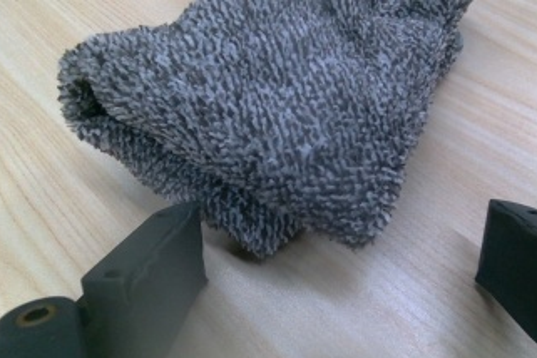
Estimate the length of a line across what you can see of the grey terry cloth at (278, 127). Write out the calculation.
True size ≈ 8.6 cm
Edges: (72, 127), (420, 127)
Size in the image = 420 − 72 = 348 px
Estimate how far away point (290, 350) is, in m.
0.093
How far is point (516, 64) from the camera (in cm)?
14.3
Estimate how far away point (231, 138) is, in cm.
7.9
